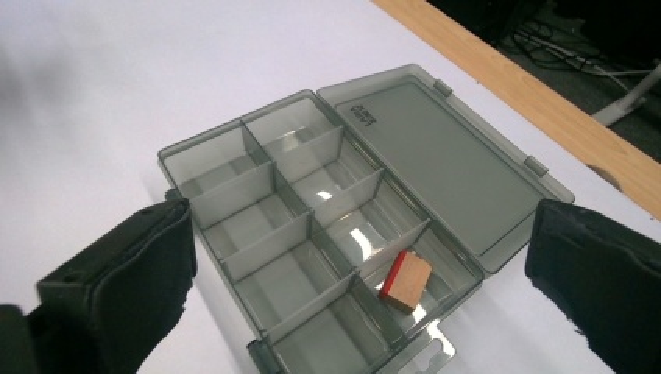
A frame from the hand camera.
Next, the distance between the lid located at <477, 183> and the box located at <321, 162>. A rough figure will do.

5 inches

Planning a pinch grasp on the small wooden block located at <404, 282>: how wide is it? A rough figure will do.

1 inch

